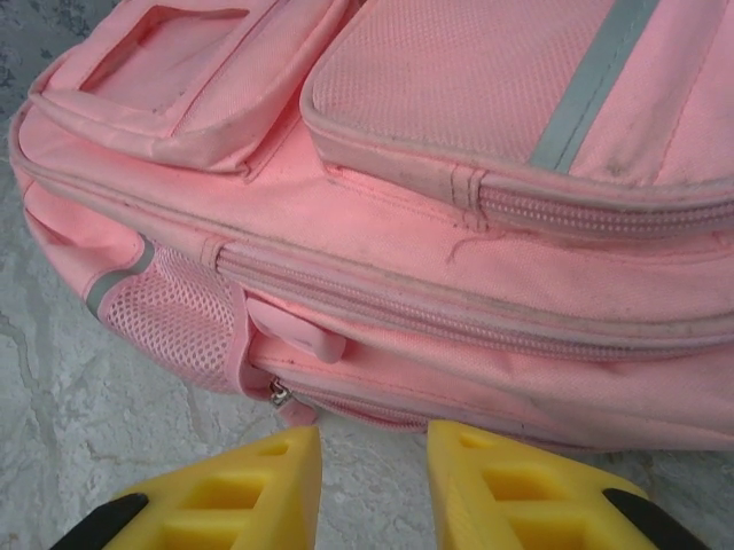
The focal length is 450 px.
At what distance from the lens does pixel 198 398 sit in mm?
241

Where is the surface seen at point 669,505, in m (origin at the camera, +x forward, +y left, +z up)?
(0.165, -0.112, -0.086)

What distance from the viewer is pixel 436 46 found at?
0.138 meters

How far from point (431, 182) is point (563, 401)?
0.071 m

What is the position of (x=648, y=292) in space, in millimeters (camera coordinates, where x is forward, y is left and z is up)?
(113, -71, -5)

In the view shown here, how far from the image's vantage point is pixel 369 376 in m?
0.156

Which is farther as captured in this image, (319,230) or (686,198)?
(319,230)

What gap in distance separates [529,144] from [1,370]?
0.344 m

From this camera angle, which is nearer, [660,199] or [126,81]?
[660,199]

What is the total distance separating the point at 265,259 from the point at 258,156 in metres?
0.042

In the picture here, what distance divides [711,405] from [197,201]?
6.42 inches

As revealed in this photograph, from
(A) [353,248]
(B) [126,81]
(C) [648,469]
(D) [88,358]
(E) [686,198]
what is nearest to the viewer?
(E) [686,198]

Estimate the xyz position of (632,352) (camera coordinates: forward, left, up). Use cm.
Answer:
(11.3, -6.7, -2.0)

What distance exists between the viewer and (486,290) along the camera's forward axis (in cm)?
12.0

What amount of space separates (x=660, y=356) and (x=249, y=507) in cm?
10.4

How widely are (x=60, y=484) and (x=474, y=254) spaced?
0.248m

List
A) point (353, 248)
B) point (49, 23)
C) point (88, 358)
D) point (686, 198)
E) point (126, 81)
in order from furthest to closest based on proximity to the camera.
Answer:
1. point (49, 23)
2. point (88, 358)
3. point (126, 81)
4. point (353, 248)
5. point (686, 198)

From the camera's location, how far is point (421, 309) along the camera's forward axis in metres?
0.124

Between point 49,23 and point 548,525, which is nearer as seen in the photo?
point 548,525

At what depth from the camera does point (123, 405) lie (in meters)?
0.251

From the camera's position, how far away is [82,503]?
0.223m

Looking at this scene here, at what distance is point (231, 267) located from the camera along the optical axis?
14.4 cm

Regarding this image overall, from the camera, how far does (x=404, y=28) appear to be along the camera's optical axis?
142 mm
